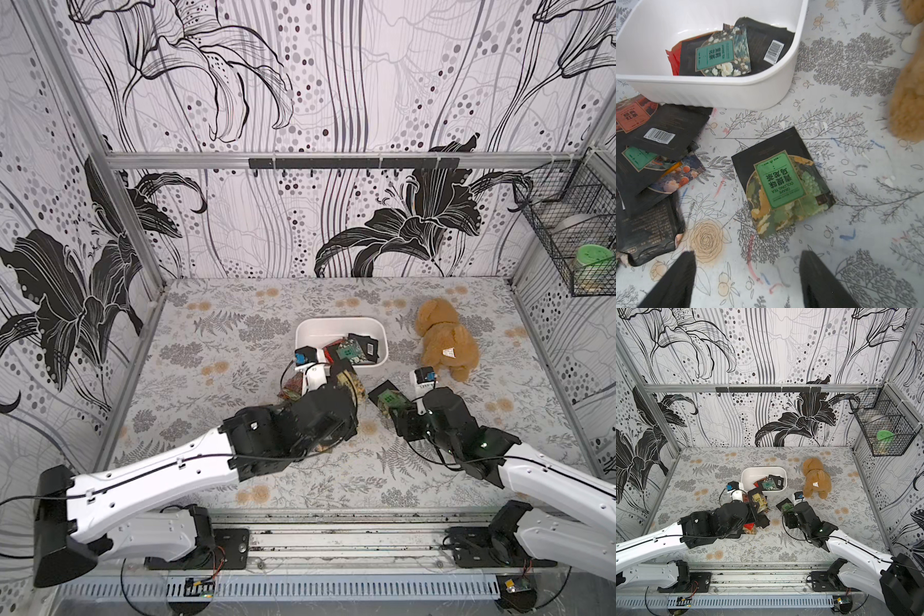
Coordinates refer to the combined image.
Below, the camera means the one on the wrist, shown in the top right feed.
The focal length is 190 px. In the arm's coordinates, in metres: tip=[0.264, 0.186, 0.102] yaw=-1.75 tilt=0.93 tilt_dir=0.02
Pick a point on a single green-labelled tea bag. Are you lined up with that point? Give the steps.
Single green-labelled tea bag: at (783, 181)
Going straight down, the gripper lands at: (772, 257)
Gap right in the picture ≈ 0.016 m
Gap up in the picture ≈ 0.063 m
Picture right, in the arm's axes = (cos(yaw), sin(yaw)) = (cos(-1.75), sin(-1.75)) = (-0.178, -0.984)
Picture up, in the arm's axes = (-sin(yaw), cos(yaw)) = (0.984, -0.178)
Move = gap right * picture right + gap up * picture up = 0.016 * (-0.178, -0.984) + 0.063 * (0.984, -0.178) = (0.059, -0.027) m
Goal = tip + move = (0.264, 0.186) + (0.059, -0.027) = (0.323, 0.159) m
Length of the move = sqrt(0.059^2 + (-0.027)^2) = 0.065 m
Lined up (within 0.02 m)? 0.065 >= 0.02, so no
